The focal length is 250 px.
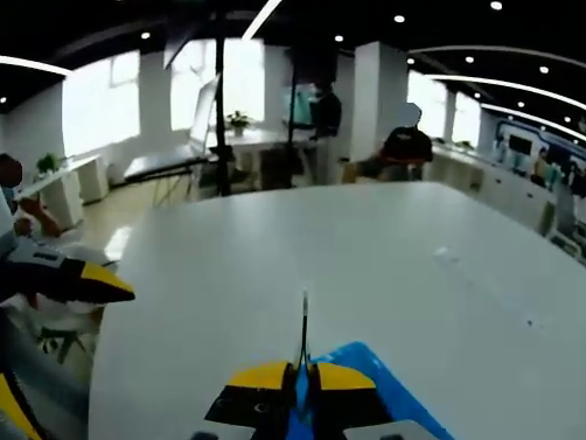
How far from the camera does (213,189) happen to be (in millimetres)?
2147

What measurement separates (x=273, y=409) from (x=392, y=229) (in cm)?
52.3

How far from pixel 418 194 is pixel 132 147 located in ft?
13.815

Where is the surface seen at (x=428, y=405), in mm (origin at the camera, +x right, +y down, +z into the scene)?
(134, 179, 164)

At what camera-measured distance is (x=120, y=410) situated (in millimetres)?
143

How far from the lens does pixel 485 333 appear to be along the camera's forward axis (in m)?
0.237

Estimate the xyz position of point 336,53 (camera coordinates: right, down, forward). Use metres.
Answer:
(0.292, -1.177, 1.425)

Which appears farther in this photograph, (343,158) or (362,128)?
(343,158)

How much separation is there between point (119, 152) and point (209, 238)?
4.128 metres

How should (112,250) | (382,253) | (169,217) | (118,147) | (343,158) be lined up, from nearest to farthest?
(382,253), (169,217), (112,250), (118,147), (343,158)

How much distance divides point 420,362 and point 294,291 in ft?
0.633

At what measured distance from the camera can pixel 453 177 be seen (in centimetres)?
274.2

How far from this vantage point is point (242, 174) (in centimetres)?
256.4

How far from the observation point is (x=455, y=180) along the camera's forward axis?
2750 millimetres

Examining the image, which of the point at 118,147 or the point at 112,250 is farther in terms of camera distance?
the point at 118,147

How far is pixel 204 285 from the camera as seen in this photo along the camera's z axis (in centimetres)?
33.7

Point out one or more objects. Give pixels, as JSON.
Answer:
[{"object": "tweezers", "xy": [304, 328]}]

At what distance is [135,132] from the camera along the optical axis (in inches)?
130.44
